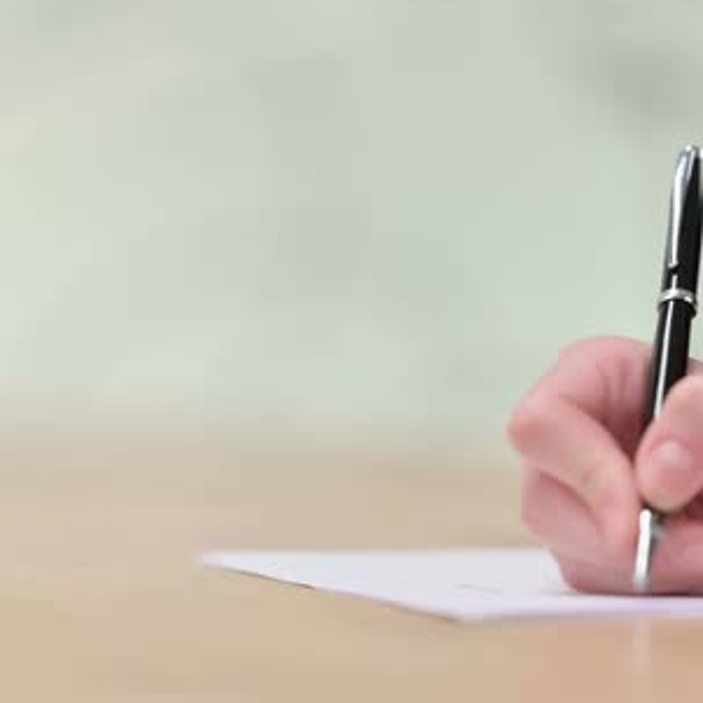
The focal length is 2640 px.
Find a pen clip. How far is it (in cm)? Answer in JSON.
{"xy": [680, 204], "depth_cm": 80.3}
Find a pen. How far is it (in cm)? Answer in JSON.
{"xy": [676, 318], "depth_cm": 77.5}
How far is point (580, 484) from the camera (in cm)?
73.2
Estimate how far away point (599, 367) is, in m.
0.770
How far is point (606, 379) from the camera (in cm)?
77.1
